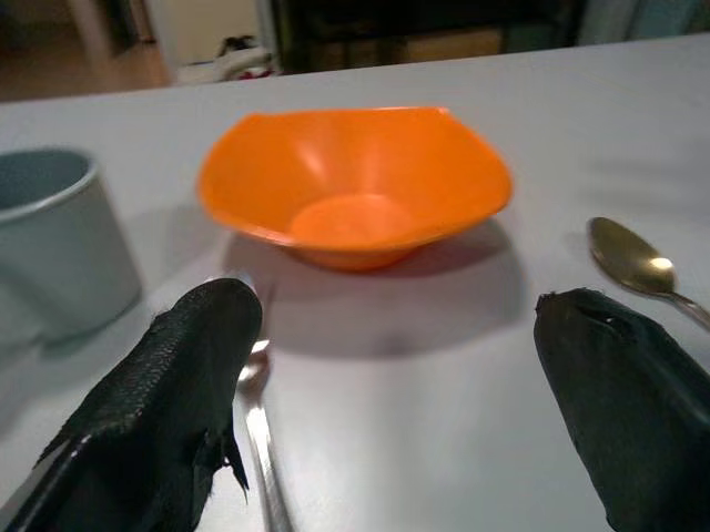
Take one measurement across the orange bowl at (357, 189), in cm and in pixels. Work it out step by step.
Actual span ≈ 17.2 cm
Edges: (200, 195), (510, 184)
Span in the image = √((510 - 200)² + (195 - 184)²) = 310 px
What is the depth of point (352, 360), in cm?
22.2
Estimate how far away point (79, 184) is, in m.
0.206
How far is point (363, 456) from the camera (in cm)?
18.5
